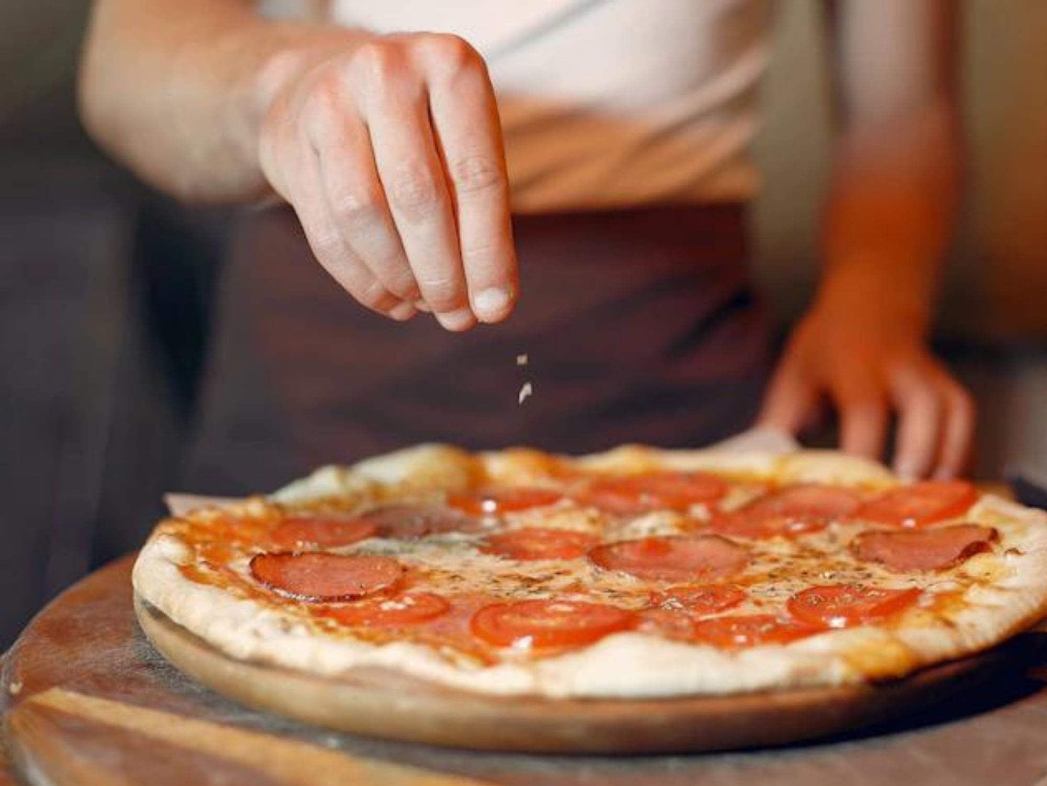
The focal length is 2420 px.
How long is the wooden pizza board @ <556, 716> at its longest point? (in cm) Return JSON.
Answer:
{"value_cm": 27.9}
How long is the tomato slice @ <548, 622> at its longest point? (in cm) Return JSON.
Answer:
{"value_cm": 5.8}
